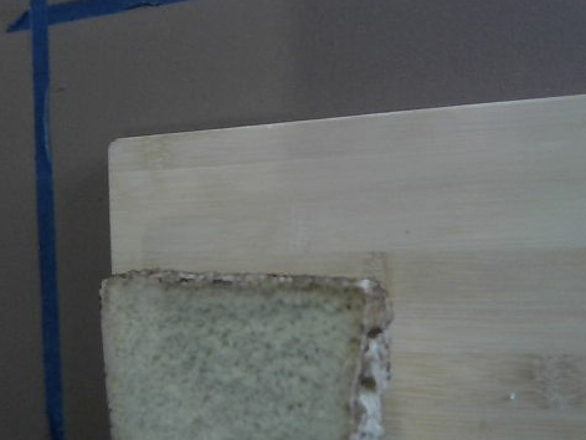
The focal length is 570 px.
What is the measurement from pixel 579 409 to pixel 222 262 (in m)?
0.142

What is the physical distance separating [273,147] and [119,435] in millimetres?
120

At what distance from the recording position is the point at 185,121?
260 millimetres

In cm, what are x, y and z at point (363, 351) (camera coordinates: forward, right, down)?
(16.4, 2.0, 3.7)

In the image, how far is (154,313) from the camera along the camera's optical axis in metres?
0.182

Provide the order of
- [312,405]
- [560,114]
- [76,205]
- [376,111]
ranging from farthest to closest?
[76,205] > [376,111] > [560,114] > [312,405]

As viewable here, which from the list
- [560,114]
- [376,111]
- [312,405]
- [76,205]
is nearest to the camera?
[312,405]

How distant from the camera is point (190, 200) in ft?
0.800

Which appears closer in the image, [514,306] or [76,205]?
[514,306]

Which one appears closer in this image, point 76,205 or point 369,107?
point 369,107

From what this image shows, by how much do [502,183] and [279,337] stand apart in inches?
4.05

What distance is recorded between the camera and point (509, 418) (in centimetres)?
21.1

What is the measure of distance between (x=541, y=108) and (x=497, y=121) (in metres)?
0.016

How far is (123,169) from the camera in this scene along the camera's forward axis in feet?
0.830

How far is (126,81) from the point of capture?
0.879 feet

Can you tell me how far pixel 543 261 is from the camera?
20.8 centimetres

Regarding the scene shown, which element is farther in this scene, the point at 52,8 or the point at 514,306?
the point at 52,8

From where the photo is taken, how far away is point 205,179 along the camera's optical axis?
0.243 meters

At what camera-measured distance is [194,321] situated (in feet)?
0.585

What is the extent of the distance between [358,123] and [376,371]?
101 mm

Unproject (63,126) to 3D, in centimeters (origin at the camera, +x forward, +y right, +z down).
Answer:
(27.8, -11.2, -4.6)

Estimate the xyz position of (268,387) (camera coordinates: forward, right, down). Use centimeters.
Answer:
(17.1, -0.7, 4.9)

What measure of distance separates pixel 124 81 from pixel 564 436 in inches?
9.19
